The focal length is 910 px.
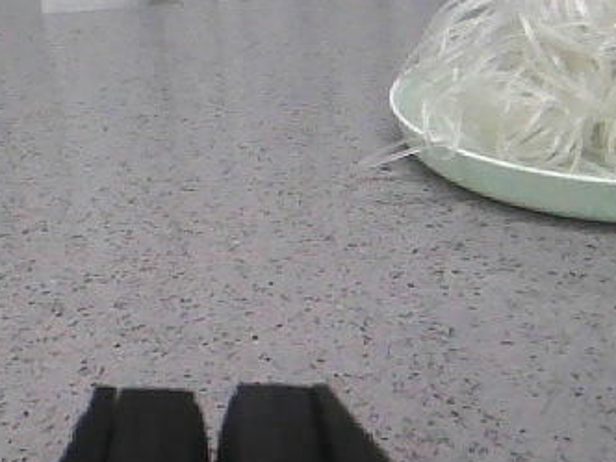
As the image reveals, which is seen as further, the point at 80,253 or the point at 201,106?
the point at 201,106

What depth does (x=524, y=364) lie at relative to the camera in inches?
10.11

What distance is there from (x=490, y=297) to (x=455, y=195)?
0.255 ft

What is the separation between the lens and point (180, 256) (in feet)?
1.038

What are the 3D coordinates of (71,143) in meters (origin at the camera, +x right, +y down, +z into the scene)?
(-0.112, -0.041, 0.422)

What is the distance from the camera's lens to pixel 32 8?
2.259ft

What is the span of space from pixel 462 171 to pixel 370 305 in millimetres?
86

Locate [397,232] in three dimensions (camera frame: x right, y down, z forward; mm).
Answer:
(32, 1, 331)

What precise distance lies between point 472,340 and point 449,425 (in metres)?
0.040

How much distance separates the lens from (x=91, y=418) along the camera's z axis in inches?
4.05

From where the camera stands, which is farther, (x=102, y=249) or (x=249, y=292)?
(x=102, y=249)

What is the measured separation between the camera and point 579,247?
0.319 meters

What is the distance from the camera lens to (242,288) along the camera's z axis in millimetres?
296

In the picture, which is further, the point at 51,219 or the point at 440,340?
the point at 51,219

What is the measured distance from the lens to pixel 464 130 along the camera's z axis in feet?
1.148

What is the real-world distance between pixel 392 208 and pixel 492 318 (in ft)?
0.270

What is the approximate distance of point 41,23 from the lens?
646mm

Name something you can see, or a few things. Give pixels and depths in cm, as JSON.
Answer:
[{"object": "plate", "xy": [587, 186], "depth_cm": 32.1}]
